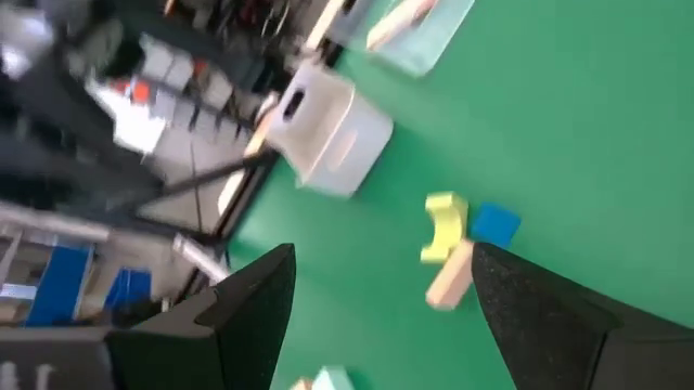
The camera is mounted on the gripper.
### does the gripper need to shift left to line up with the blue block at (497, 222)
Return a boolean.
False

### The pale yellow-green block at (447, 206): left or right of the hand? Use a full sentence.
The lateral correction needed for the pale yellow-green block at (447, 206) is to the right.

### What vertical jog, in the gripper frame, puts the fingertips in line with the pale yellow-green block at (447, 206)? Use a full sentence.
The gripper's vertical error to the pale yellow-green block at (447, 206), expressed in its own frame, is 6.3 cm down.

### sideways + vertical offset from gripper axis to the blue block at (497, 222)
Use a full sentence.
The in-plane displacement from the gripper axis to the blue block at (497, 222) amounts to 11.3 cm right and 6.6 cm down.

